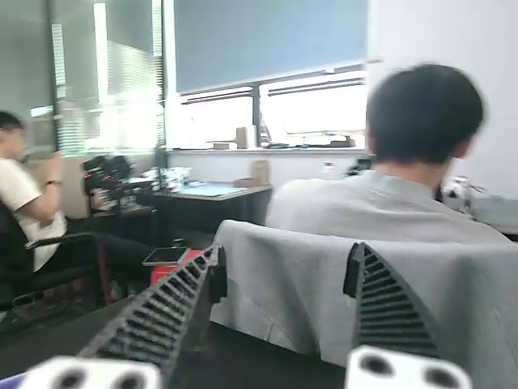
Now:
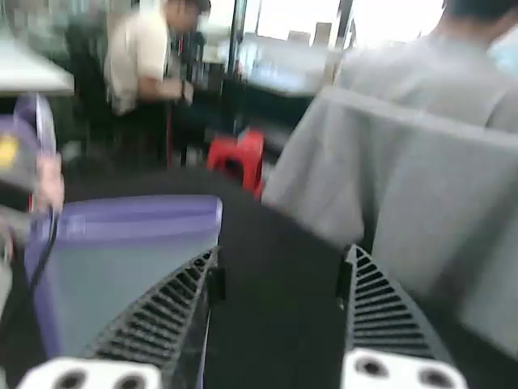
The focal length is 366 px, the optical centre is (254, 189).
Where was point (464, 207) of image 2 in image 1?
[419, 277]
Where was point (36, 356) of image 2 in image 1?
out of view
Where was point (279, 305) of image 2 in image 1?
out of view
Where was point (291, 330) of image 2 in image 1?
out of view
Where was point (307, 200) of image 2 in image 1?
[264, 311]
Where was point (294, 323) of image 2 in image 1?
out of view
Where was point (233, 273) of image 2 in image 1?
out of view
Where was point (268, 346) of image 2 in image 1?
out of view
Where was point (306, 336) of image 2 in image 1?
out of view
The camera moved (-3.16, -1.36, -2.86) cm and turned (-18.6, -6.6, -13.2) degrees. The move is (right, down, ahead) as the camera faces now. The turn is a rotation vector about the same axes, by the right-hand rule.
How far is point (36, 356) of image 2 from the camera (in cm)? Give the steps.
Same point in image 1: out of view, so can't triangulate
Estimated depth ≈ 36.7 cm
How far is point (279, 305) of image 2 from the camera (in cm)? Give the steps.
Same point in image 1: out of view, so can't triangulate
Estimated depth ≈ 47.0 cm
